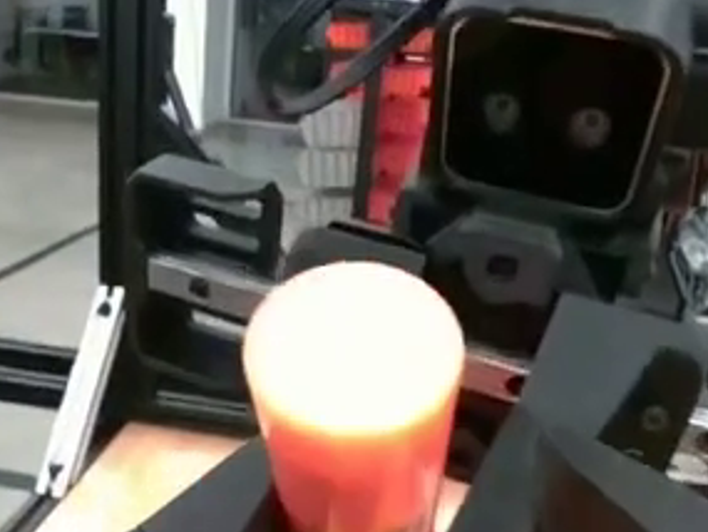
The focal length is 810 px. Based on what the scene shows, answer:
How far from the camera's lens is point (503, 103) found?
17.4 cm

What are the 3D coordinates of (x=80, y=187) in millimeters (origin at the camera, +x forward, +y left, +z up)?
(4605, 1570, 444)

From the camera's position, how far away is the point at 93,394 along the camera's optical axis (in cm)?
53.8

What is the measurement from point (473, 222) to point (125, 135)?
0.408 meters

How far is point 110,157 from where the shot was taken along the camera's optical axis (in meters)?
0.546

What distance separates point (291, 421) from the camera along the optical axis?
6.6 cm

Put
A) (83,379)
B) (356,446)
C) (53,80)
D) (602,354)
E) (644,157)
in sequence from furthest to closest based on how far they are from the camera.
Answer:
(53,80) → (83,379) → (644,157) → (602,354) → (356,446)

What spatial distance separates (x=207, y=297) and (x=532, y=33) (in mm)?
96

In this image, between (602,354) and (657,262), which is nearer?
(602,354)

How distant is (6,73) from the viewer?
17.591 ft

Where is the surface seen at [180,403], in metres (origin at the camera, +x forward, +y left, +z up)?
(0.605, 0.133, -0.106)

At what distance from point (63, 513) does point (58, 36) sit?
5.401 metres

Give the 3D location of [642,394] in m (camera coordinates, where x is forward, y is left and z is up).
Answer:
(0.148, -0.053, -0.024)

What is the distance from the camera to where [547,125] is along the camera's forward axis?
0.174 meters

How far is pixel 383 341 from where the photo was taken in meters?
0.068

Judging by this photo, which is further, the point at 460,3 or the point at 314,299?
the point at 460,3

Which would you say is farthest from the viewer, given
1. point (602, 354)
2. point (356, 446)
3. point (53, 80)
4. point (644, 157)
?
point (53, 80)

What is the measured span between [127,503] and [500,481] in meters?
0.424

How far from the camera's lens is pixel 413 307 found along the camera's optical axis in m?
0.070

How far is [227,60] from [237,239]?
5467mm

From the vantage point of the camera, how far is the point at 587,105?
0.168 m

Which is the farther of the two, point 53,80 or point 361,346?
point 53,80

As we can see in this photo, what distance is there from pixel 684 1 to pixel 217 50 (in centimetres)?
552.0
